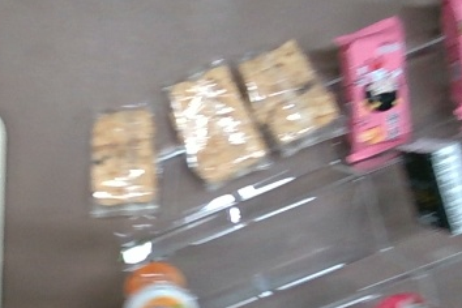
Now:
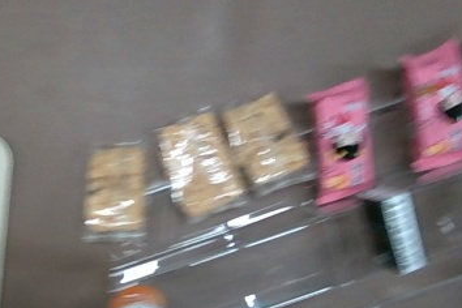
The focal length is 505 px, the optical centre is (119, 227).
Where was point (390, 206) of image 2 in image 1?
[442, 158]
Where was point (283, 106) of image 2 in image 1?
[306, 54]
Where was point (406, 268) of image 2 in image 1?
[459, 227]
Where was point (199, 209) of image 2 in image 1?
[217, 174]
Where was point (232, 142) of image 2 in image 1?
[252, 98]
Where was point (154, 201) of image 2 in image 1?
[166, 169]
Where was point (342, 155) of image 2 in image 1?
[377, 105]
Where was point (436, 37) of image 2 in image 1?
out of view
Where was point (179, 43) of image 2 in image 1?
out of view
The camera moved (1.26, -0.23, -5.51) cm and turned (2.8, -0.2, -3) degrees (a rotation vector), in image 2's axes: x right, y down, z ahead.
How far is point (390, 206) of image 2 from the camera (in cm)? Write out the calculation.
In image 1: (442, 158)
Lens distortion: small
Without the rotation = (442, 158) rotated by (-2.8, 0.2, 3) degrees = (445, 200)
Parallax in x = 445 − 390 = 55 px
Pixels from centre = 445 − 119 = 326 px
Depth = (focal length × move right − pixels from centre × move ahead) ÷ parallax = (505 × 1.26 − 326 × (-5.51)) ÷ 55 = (636.3 − (-1796.26)) ÷ 55 = 2432.56 ÷ 55 = 44.2 cm
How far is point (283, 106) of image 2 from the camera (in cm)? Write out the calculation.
In image 1: (306, 54)
Lens distortion: small
Without the rotation = (306, 54) rotated by (-2.8, 0.2, 3) degrees = (313, 91)
Parallax in x = 313 − 283 = 30 px
Pixels from centre = 313 − 119 = 194 px
Depth = (focal length × move right − pixels from centre × move ahead) ÷ parallax = (505 × 1.26 − 194 × (-5.51)) ÷ 30 = (636.3 − (-1068.94)) ÷ 30 = 1705.24 ÷ 30 = 56.8 cm
